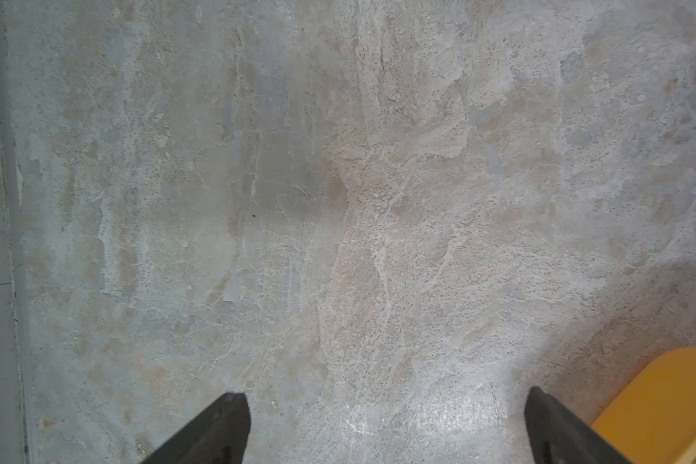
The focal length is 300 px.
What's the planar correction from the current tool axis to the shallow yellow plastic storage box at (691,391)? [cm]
Right by 16.5 centimetres; down by 6.1 centimetres

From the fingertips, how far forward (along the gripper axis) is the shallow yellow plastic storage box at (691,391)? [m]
0.048 metres

